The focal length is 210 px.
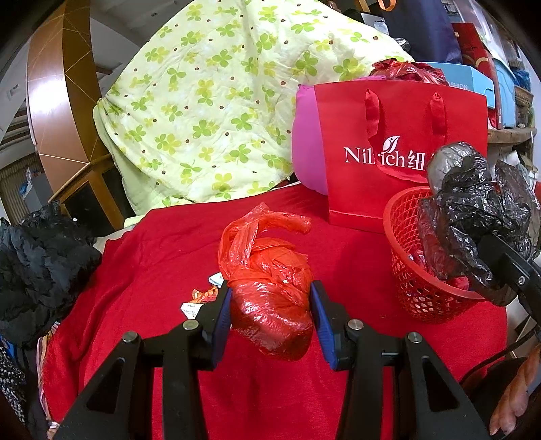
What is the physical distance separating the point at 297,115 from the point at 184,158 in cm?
57.5

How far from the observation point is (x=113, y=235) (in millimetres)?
810

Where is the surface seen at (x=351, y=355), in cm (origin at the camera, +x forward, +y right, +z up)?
(6.4, 3.1, -4.7)

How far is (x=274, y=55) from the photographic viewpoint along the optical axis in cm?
58.6

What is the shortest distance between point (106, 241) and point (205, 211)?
49.6 cm

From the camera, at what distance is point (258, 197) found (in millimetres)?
790

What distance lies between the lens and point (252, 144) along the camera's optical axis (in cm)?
92.6

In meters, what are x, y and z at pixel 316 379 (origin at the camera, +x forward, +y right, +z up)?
(0.229, 0.066, -0.205)

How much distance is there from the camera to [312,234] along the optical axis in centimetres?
49.6

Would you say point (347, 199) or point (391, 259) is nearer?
point (391, 259)

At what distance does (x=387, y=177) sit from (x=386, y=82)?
0.186 metres

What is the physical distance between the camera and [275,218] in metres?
0.137

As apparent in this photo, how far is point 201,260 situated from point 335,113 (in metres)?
0.487

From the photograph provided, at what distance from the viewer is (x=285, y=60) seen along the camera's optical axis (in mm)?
579

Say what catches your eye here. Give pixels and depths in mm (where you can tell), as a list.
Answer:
- red paper gift bag (399, 152): 315 mm
- crumpled red plastic bag (270, 284): 102 mm
- black jacket (37, 264)
- green flowered quilt (210, 112): 867 mm
- black bag (473, 210)
- red cloth (152, 270): 567 mm

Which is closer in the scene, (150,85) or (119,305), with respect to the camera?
(119,305)

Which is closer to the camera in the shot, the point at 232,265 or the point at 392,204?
the point at 232,265

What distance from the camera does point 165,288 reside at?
0.486m
